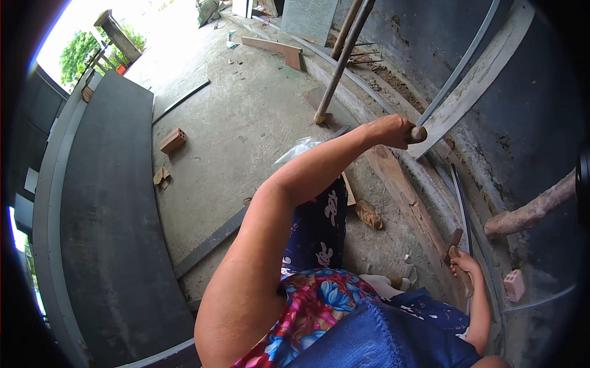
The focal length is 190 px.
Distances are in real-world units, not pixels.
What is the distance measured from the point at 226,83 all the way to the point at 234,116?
308mm

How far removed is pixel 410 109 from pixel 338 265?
2.202 ft

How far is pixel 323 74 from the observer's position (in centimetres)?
81.0

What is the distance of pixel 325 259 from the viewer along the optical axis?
0.40 meters

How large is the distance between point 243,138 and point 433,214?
91.4 centimetres

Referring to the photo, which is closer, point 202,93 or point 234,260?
point 234,260

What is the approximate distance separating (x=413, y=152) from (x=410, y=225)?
0.919 ft

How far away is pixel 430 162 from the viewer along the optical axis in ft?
1.93

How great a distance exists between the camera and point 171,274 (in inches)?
25.53

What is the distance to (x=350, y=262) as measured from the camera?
651mm

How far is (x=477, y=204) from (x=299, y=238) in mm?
710

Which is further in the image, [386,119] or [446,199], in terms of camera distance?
[446,199]

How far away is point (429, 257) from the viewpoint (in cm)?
55.9

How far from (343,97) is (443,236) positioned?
0.74 m

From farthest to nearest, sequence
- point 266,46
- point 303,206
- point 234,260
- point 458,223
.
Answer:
point 266,46, point 458,223, point 303,206, point 234,260

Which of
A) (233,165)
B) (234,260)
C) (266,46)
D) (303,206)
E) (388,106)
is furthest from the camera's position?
(266,46)

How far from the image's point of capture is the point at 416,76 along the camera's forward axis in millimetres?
801

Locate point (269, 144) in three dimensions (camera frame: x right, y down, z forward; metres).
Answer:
(-0.140, -0.180, 0.833)

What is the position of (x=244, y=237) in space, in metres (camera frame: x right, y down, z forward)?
(-0.074, 0.069, 0.235)

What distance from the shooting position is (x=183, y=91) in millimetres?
1033

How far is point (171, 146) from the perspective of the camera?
34.20 inches

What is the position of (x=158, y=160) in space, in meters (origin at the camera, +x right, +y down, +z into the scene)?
(-0.869, -0.148, 0.908)

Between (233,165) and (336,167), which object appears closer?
(336,167)
